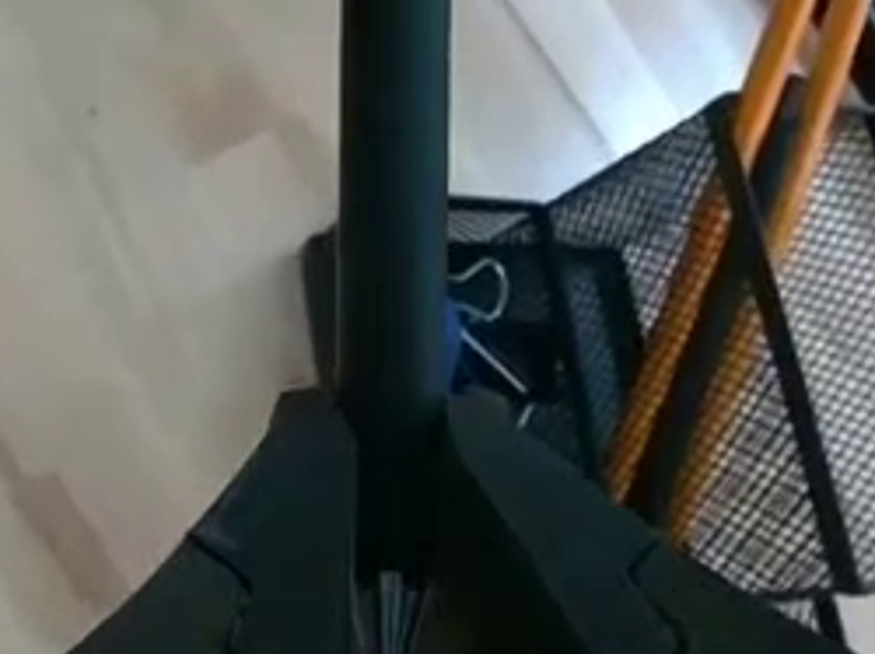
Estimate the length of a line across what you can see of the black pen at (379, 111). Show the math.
True span ≈ 1.0 cm
Edge pixels: (341, 111), (449, 111)
Apparent span = 449 − 341 = 108 px
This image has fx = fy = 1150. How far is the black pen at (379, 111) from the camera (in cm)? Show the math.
Depth = focal length × true span ÷ apparent span = 1150 × 1.0 ÷ 108 = 10.6 cm
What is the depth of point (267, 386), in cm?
29.0
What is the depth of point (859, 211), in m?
0.264
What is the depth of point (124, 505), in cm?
26.3
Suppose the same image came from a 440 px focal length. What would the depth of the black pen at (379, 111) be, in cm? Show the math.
Depth = focal length × true span ÷ apparent span = 440 × 1.0 ÷ 108 = 4.1 cm
